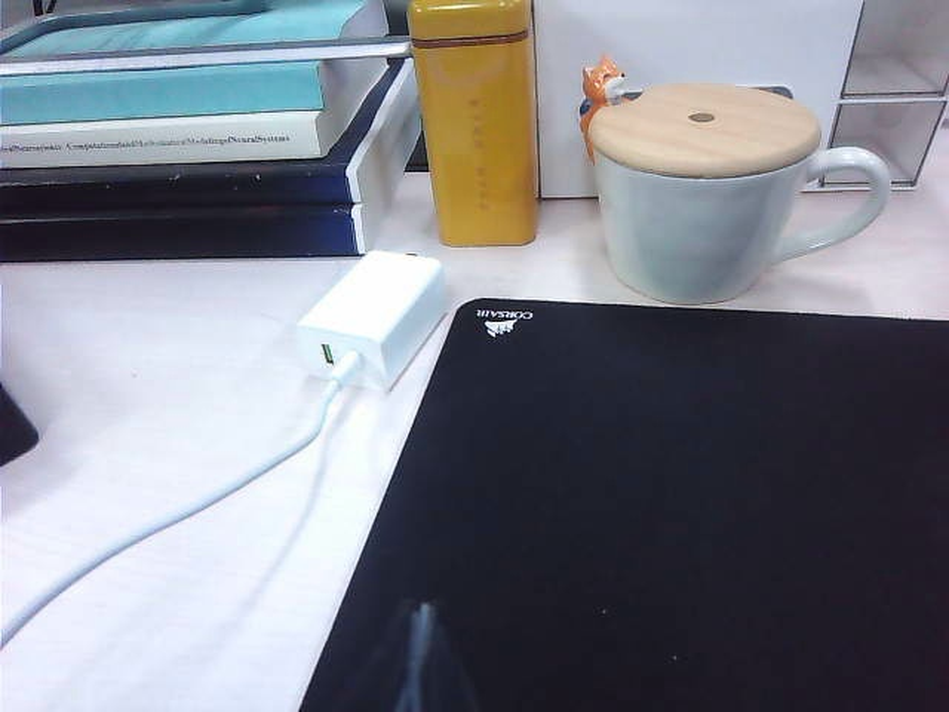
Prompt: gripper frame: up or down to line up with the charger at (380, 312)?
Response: Down

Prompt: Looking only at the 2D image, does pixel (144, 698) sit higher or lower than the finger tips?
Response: Lower

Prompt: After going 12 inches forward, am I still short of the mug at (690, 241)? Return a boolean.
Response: False

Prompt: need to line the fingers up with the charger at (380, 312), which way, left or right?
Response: Left

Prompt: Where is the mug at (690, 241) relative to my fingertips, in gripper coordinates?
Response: Right by 3.9 inches, then down by 1.5 inches, then forward by 9.2 inches

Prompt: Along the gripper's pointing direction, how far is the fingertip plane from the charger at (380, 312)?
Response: 8.3 inches

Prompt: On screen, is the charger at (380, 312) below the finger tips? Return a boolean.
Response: False

